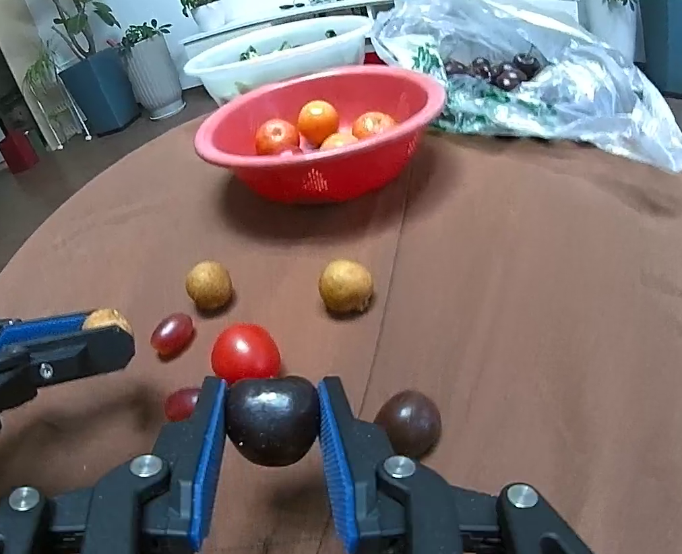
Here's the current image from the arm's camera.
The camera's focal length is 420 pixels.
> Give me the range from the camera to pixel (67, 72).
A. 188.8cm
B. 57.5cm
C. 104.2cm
A
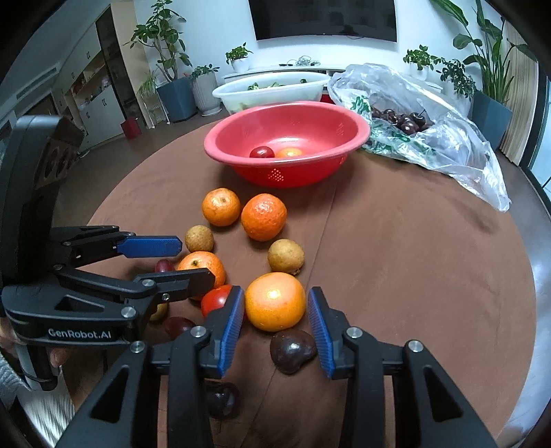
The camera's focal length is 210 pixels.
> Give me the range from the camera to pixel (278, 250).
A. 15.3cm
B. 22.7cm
A
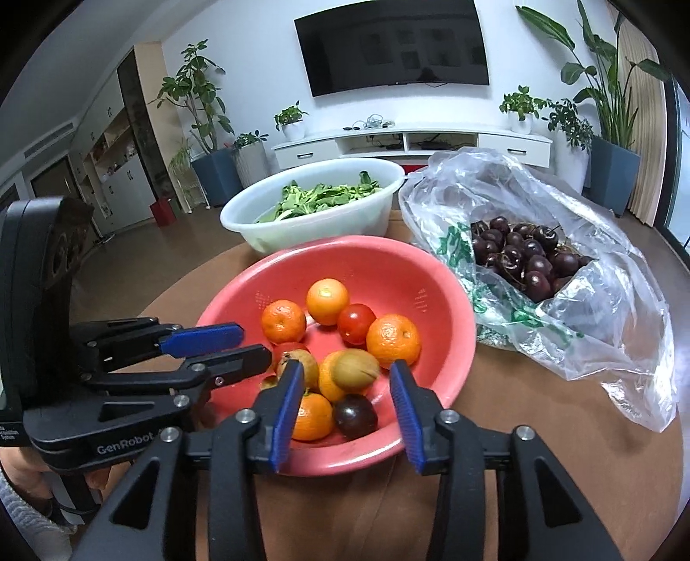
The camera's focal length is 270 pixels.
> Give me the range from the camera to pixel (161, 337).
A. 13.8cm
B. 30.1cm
A
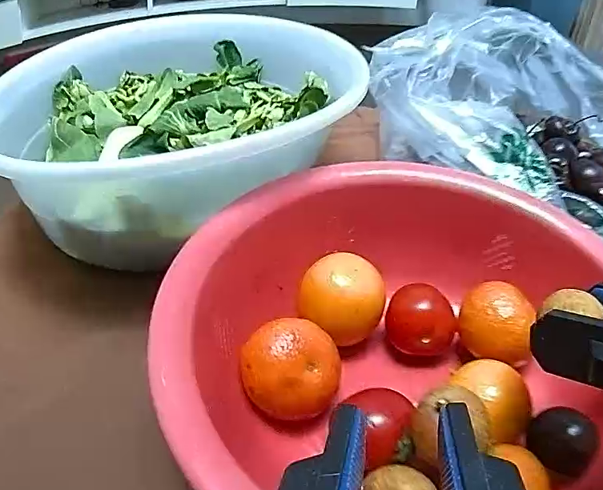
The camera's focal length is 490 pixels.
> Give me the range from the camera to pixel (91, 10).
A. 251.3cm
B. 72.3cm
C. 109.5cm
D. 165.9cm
D
